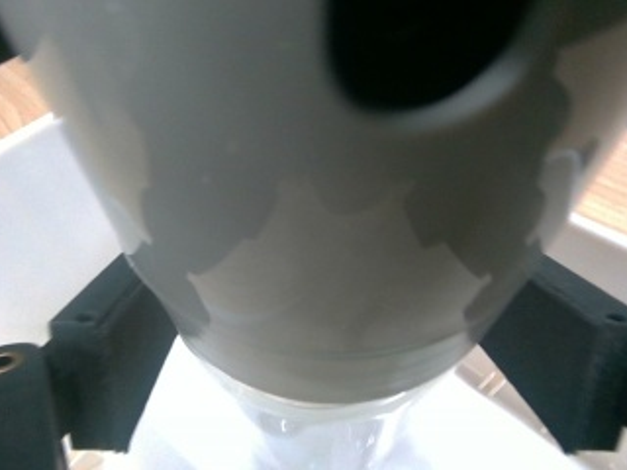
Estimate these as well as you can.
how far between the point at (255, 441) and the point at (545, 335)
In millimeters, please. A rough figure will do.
Just about 123 millimetres.
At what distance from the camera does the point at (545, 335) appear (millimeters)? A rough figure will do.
Approximately 79 millimetres.
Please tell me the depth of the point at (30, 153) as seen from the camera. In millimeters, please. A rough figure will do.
I'd estimate 143 millimetres.
